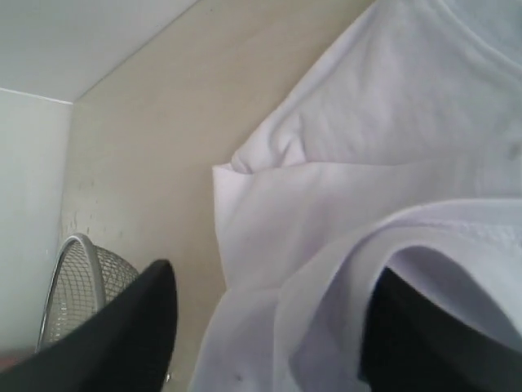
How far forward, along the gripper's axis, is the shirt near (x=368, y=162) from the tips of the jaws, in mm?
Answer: 73 mm
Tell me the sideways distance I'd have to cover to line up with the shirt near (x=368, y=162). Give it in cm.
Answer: right by 5.1 cm
